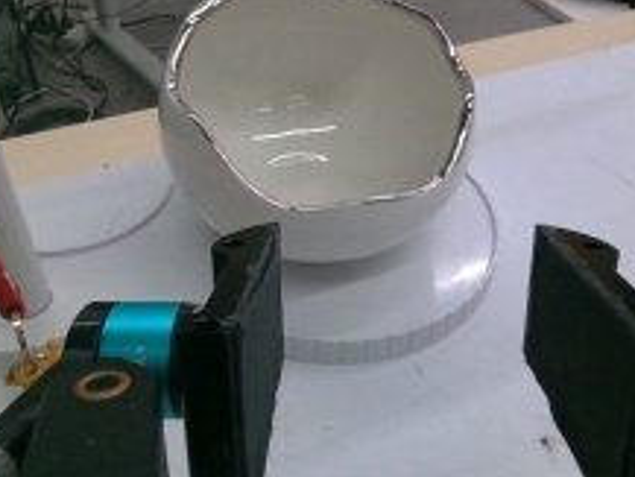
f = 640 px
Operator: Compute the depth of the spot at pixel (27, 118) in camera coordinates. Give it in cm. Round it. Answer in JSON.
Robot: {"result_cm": 153}
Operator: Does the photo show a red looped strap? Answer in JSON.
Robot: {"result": false}
